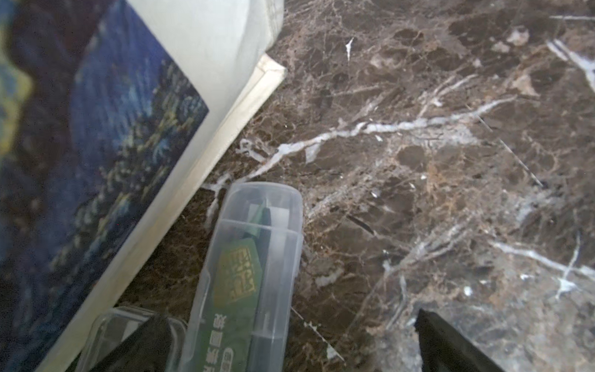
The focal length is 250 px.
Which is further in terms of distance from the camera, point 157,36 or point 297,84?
point 297,84

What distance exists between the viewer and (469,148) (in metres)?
0.146

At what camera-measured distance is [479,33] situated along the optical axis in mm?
168

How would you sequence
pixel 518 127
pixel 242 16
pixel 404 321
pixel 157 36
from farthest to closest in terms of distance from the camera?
pixel 518 127 > pixel 404 321 > pixel 242 16 > pixel 157 36

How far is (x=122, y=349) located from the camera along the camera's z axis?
7.3cm

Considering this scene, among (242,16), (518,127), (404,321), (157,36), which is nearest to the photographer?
(157,36)

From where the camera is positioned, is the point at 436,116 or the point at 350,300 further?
the point at 436,116

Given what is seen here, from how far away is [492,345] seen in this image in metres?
0.118

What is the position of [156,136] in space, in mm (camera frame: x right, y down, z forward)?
(-45, -15, 78)

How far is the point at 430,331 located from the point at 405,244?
0.168ft

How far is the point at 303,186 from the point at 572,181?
0.146 metres

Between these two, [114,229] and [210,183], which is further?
[210,183]

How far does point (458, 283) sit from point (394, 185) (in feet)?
0.182

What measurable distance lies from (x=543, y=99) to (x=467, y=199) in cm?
8.0

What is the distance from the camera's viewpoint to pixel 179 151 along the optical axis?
0.094 m

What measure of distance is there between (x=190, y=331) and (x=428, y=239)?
125mm

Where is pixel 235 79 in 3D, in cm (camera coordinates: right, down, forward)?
(-2.7, -4.4, 10.8)

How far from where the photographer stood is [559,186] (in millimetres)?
137

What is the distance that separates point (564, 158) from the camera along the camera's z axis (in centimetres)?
14.1

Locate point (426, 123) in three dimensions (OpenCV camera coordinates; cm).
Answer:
(7.8, -3.5, 15.2)

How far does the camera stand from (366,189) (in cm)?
14.2

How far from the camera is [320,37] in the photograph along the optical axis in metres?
0.176
